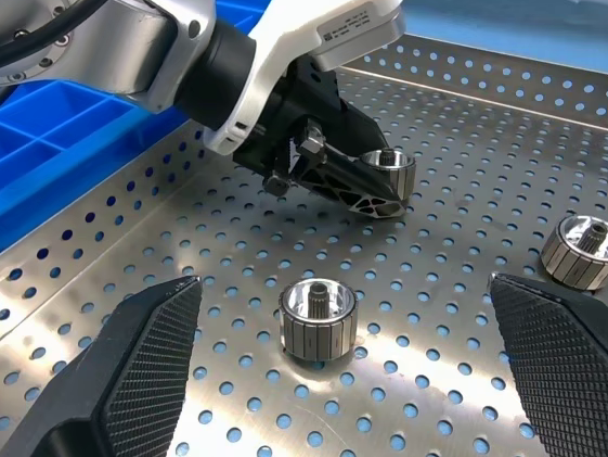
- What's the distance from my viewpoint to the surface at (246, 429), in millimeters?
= 183
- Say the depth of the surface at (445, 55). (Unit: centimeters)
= 38.5
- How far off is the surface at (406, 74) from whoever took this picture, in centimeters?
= 41.0
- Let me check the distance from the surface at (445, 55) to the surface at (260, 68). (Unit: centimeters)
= 25.5
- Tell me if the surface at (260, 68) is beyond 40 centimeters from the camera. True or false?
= False.
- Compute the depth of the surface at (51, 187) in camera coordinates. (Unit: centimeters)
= 21.8
